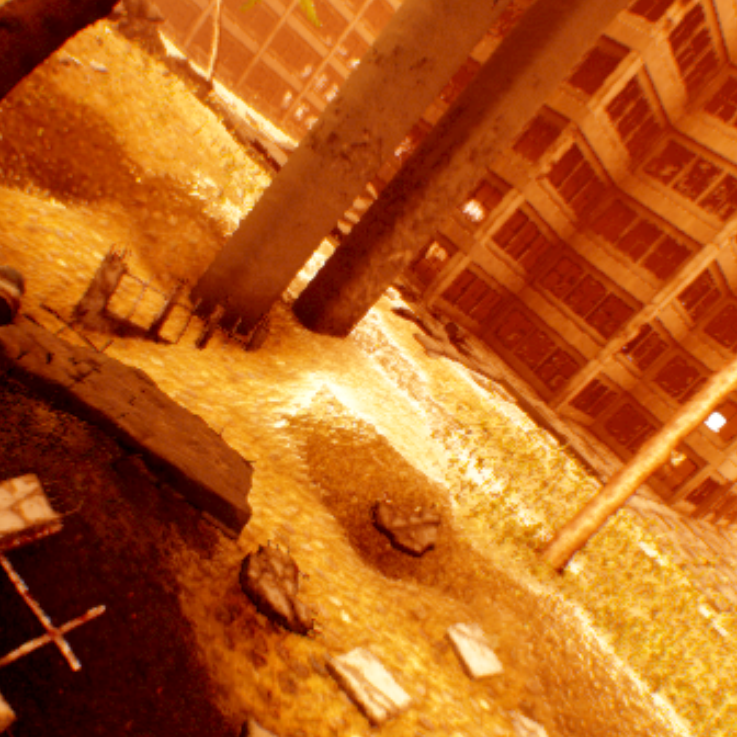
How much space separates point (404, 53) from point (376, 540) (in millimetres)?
9291

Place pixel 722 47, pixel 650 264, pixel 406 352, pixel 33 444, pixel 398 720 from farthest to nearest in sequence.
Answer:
1. pixel 650 264
2. pixel 722 47
3. pixel 406 352
4. pixel 398 720
5. pixel 33 444

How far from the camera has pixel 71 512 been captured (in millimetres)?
5517

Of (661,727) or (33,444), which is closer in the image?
(33,444)

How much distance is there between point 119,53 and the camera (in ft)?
64.6

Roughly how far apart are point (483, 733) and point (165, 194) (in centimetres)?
1431

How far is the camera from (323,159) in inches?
575

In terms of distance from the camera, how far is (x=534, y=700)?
10935mm

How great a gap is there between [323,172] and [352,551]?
7817 mm

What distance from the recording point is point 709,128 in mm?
29470

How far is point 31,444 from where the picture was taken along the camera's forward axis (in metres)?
6.34

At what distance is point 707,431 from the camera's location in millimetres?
31409

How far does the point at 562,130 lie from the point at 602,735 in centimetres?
2229

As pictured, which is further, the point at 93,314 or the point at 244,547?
the point at 93,314

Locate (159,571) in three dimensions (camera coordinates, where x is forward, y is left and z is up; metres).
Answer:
(6.88, 2.14, -2.07)

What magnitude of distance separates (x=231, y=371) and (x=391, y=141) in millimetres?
5878

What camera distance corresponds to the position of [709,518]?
128ft

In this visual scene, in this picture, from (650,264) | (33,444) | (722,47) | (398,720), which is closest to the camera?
(33,444)

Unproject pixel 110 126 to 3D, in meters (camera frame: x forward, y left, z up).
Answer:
(17.47, 6.46, 5.98)

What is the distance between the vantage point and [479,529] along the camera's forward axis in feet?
42.7

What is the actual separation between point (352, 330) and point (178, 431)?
10.0 metres

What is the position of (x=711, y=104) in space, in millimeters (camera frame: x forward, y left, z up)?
(35111, -16050, 12342)

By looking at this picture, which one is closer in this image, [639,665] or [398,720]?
[398,720]
